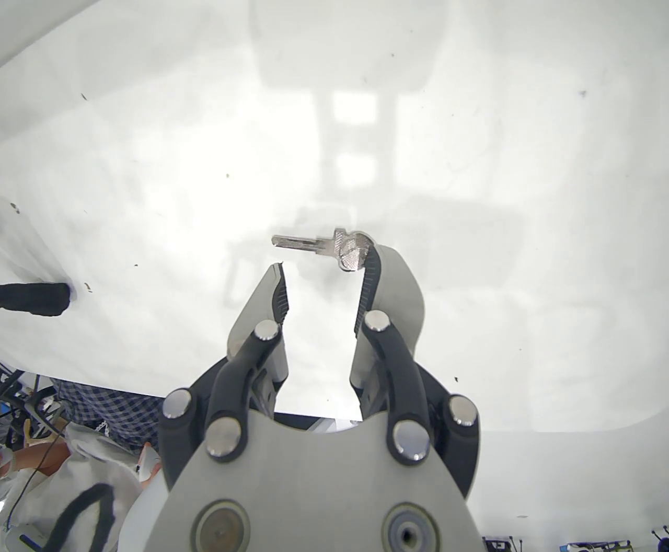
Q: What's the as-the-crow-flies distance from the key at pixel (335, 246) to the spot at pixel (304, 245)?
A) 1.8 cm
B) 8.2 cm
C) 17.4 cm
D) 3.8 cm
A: A
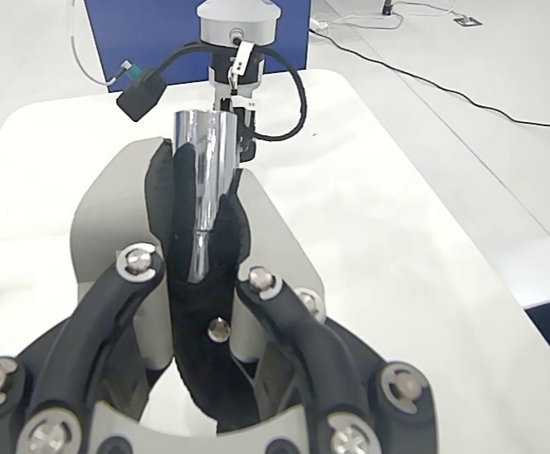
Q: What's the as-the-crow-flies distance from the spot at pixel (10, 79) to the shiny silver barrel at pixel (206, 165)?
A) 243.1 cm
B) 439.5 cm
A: A
